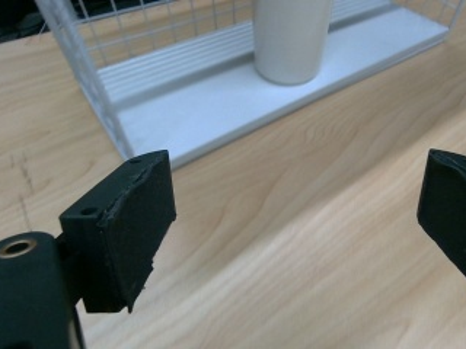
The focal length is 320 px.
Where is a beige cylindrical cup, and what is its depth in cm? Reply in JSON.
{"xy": [290, 37], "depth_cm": 25.9}
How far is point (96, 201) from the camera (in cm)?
7.2
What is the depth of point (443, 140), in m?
0.285
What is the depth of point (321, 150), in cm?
27.1
